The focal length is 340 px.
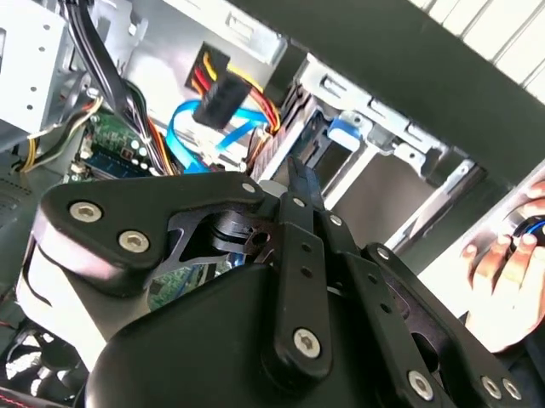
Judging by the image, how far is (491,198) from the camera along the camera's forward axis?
16.7 cm

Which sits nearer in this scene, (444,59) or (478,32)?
(444,59)

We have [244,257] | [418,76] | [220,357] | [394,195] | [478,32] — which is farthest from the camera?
[478,32]

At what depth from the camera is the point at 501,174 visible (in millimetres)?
160

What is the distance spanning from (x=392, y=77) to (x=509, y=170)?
0.075m

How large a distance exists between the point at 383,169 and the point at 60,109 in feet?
0.837

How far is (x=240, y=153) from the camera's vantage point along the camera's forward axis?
0.322 meters

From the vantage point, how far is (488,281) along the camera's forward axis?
14.80 inches

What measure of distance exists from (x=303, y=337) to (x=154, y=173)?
0.296 metres

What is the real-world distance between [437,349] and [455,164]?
3.89 inches

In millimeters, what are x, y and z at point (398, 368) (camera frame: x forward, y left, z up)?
(69, -26, -34)

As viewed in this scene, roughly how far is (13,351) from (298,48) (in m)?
0.391

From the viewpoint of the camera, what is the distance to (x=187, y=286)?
389 millimetres

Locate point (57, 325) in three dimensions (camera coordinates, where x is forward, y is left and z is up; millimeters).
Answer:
(74, 47, -28)

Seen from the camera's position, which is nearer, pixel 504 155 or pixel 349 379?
pixel 349 379

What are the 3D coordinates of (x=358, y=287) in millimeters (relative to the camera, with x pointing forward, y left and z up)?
(91, -24, -23)

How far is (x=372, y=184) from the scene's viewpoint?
11.31 inches

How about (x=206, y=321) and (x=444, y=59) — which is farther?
(x=444, y=59)

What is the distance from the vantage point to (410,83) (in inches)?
5.56

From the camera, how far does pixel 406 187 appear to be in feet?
0.768

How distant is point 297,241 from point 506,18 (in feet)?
1.023

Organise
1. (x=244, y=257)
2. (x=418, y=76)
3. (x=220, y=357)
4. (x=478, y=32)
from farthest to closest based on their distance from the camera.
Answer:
(x=478, y=32)
(x=418, y=76)
(x=244, y=257)
(x=220, y=357)

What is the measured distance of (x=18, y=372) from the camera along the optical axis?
322 millimetres
